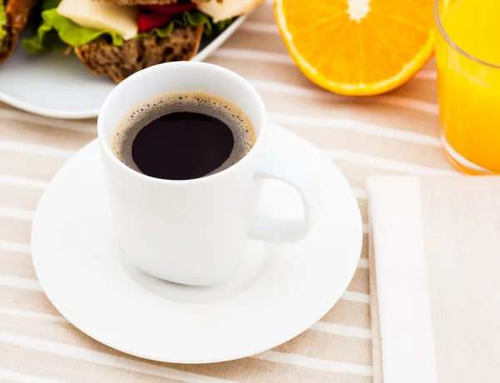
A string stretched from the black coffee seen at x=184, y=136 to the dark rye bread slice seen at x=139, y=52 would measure 13 cm.
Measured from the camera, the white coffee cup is 39 cm away.
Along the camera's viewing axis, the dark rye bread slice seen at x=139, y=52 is 54 cm out.
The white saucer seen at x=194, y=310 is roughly 14 cm across.
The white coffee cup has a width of 8 cm.
